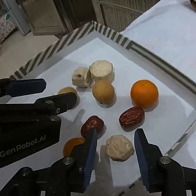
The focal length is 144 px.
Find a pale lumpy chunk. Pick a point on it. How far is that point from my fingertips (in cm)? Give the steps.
Where the fingertips would meet: at (114, 136), depth ≈ 12.9 cm
Pale lumpy chunk: at (119, 148), depth ≈ 13.1 cm
Forward = object depth - fingertip depth = 13.1 - 12.9 = 0.2 cm
Right of the fingertips ≈ 0.5 cm
Down from the fingertips ≈ 1.2 cm
Distance = √(forward² + right² + down²) = √(0.2² + 0.5² + 1.2²) = 1.3 cm
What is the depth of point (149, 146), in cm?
9.2
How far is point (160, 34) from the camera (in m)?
0.24
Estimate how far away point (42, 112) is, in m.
0.10
